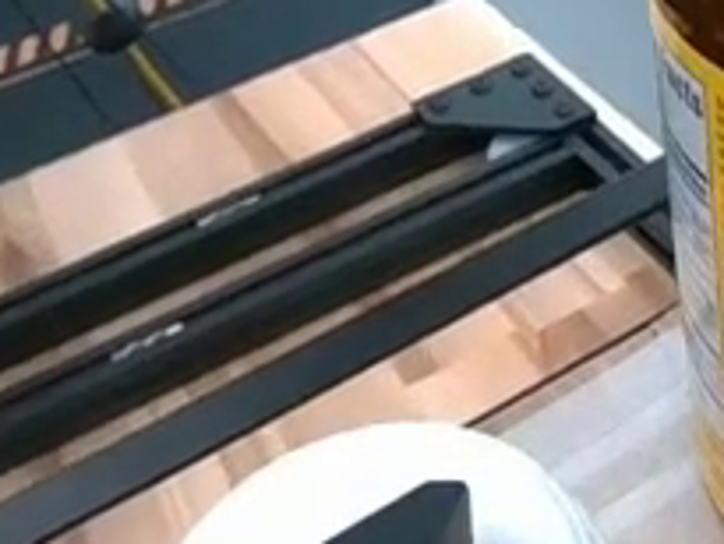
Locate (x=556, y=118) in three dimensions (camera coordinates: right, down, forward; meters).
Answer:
(0.080, -0.063, 0.472)

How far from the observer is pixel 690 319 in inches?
5.82

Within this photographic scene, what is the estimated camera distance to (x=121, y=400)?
43.9 centimetres

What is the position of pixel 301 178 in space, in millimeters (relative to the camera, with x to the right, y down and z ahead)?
(-21, -37, 486)

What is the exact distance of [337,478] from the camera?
0.122 meters

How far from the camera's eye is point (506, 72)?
0.508 m

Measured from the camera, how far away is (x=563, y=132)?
46.8cm

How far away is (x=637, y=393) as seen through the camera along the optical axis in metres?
0.199

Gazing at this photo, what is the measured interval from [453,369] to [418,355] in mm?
16

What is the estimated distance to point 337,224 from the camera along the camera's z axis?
47.9 cm

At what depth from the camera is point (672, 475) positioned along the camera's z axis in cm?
18.5

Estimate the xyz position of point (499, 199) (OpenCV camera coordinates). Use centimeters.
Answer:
(5.6, -2.9, 45.9)

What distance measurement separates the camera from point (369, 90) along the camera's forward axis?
556 mm
